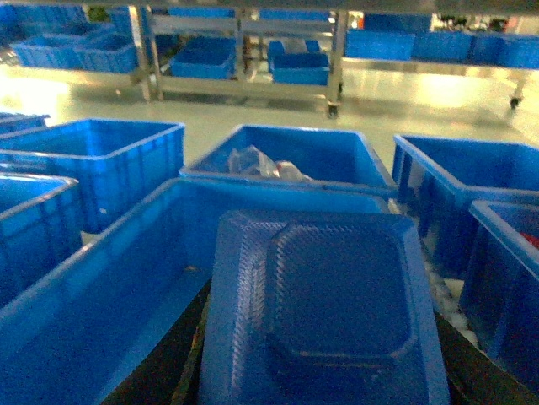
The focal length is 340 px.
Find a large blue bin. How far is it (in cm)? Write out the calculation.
Pixel: (321, 318)
Edge pixels: (210, 307), (430, 307)
Apparent size = 430 - 210 = 220 px
Physical size ≈ 4.3 cm
Distance from the camera = focal length * physical size / apparent size = 340 * 4.3 / 220 = 6.6 cm
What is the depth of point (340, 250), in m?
0.07
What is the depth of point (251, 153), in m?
0.77
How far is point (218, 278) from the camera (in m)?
0.07
